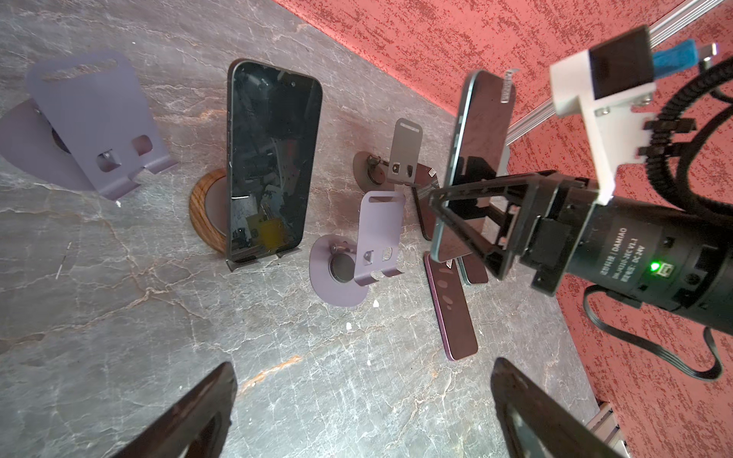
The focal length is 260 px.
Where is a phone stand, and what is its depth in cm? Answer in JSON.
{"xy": [344, 263], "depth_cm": 31.0}
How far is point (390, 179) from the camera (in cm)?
35.9
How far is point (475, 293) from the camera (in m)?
0.459
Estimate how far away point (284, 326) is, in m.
0.250
